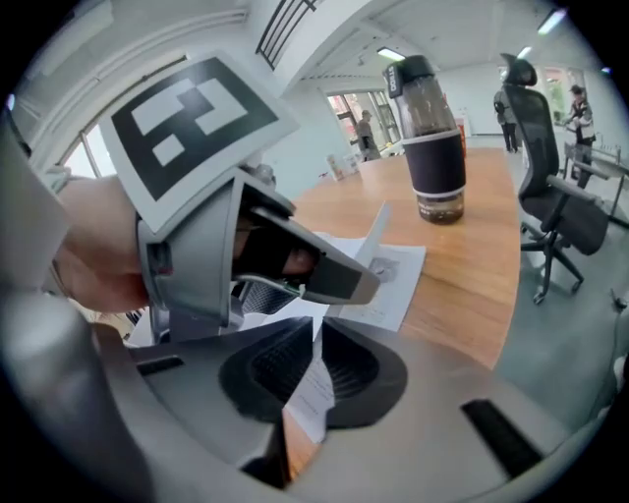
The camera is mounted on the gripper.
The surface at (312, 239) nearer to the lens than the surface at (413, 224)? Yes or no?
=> yes
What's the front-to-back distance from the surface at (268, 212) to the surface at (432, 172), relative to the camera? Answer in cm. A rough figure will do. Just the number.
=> 9
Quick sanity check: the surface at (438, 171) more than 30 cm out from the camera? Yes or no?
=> no
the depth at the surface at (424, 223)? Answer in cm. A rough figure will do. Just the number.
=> 24
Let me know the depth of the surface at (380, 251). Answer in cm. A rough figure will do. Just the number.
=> 22
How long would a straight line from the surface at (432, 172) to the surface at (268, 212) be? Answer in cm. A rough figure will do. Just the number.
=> 23
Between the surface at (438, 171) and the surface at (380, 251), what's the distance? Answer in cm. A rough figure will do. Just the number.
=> 15
